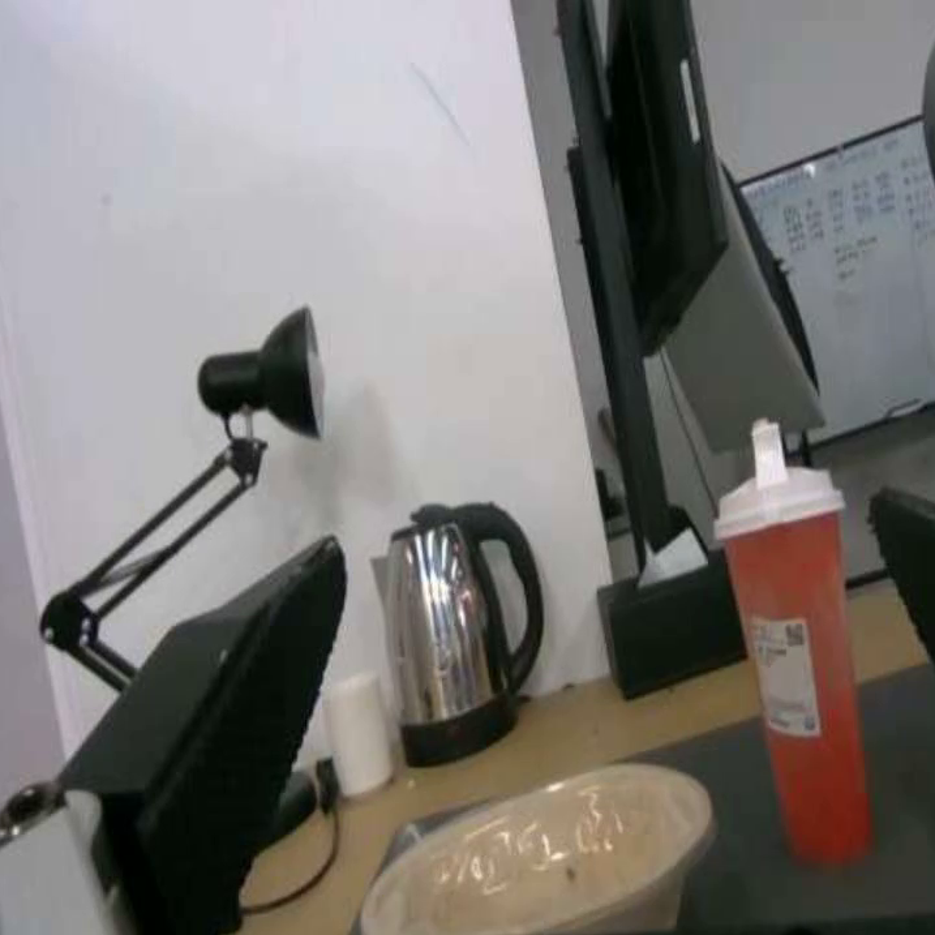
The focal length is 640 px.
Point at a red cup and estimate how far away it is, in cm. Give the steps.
Position in the image: (780, 519)
Edges: (748, 647), (849, 638)
Apparent size = √((849 - 748)² + (647 - 638)²) = 101 px
Actual size ≈ 6.4 cm
Depth = focal length · actual size / apparent size = 640 · 6.4 / 101 = 40.6 cm
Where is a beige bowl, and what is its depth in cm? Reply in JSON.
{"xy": [592, 852], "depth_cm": 43.3}
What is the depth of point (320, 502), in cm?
94.8
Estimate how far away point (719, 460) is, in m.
3.18
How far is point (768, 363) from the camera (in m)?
1.89
